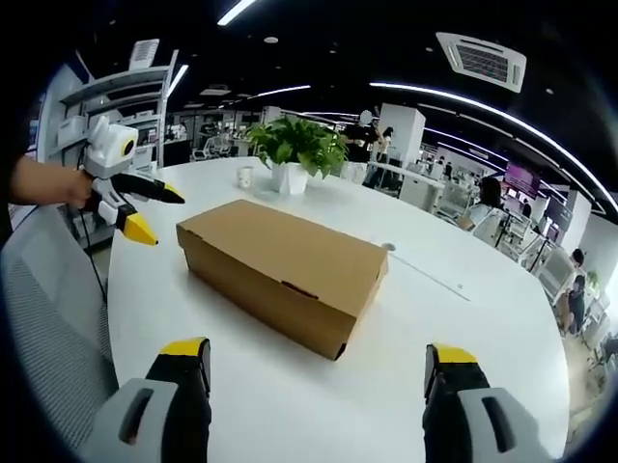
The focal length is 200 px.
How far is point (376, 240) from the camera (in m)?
0.526
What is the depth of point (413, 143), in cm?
439.6
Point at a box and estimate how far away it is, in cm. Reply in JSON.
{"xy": [307, 279], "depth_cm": 20.6}
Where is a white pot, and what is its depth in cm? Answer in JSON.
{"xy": [291, 177], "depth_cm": 71.7}
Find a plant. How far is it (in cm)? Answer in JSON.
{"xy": [312, 145], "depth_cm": 65.1}
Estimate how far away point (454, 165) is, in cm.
504.2
